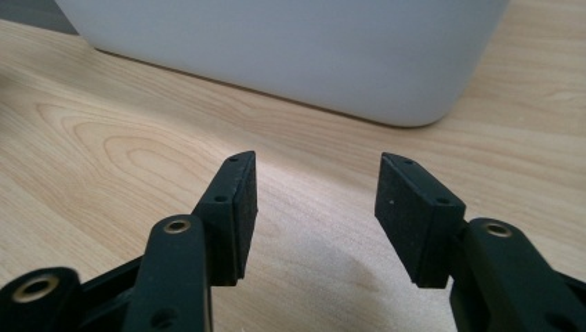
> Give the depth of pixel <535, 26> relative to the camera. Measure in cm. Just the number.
22.1
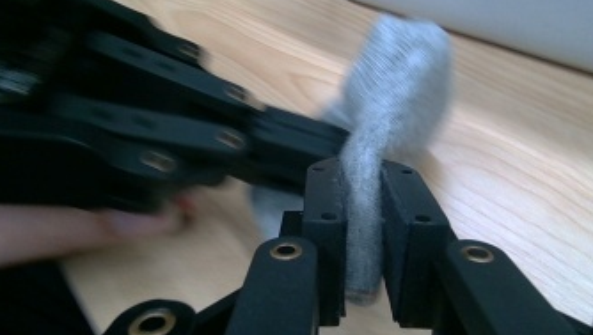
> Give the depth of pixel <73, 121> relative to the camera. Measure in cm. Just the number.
9.6
